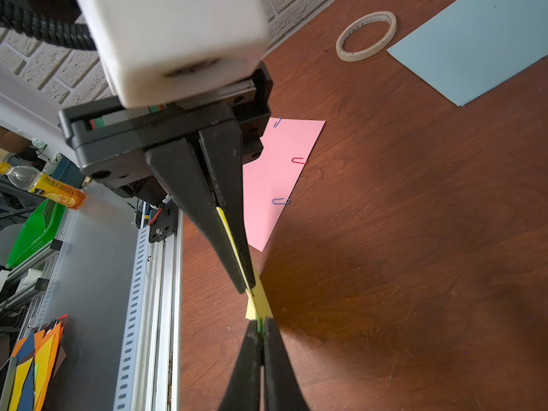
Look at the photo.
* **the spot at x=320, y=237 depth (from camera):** 0.285 m.
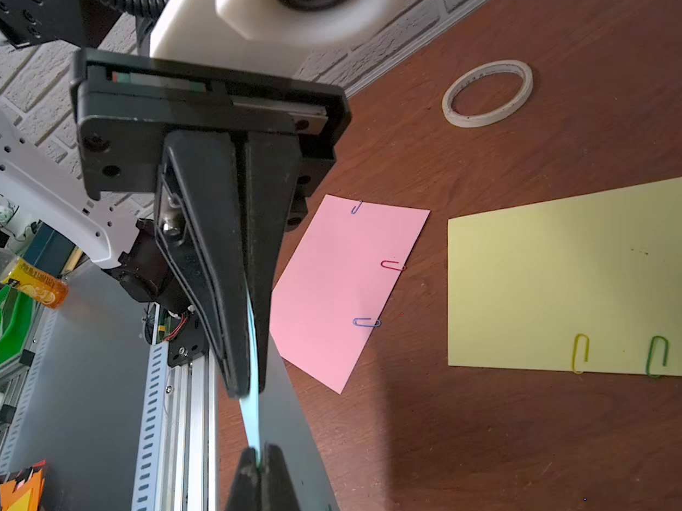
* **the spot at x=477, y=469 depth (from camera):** 0.297 m.
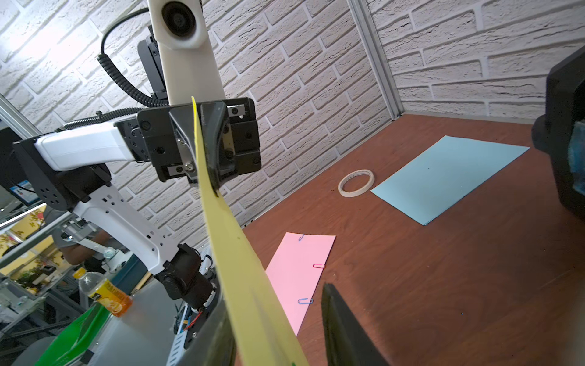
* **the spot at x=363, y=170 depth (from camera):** 0.545 m.
